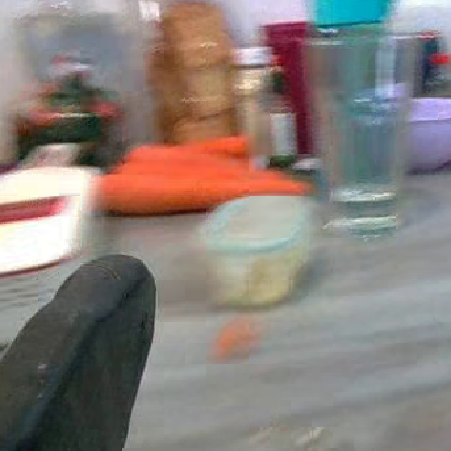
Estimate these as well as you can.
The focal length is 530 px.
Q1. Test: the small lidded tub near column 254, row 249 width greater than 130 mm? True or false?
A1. False.

